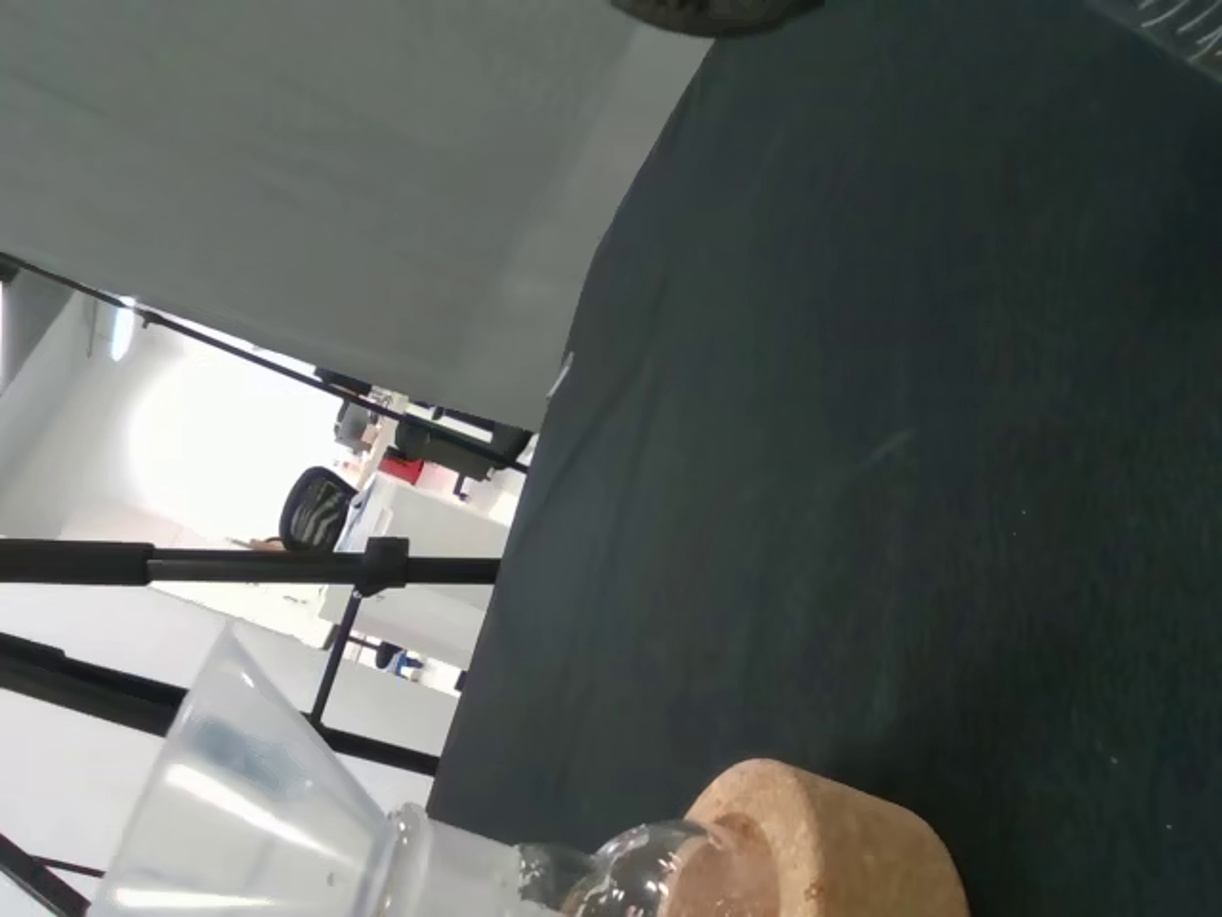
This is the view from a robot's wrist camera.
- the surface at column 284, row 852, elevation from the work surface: 4.2in
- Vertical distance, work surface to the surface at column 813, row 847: 1.2in
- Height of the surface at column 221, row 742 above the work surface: 4.8in
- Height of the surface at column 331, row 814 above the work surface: 4.0in
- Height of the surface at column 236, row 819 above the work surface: 4.6in
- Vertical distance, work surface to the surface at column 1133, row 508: 0.0in
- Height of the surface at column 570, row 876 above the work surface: 2.3in
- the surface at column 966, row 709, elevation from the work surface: 0.0in
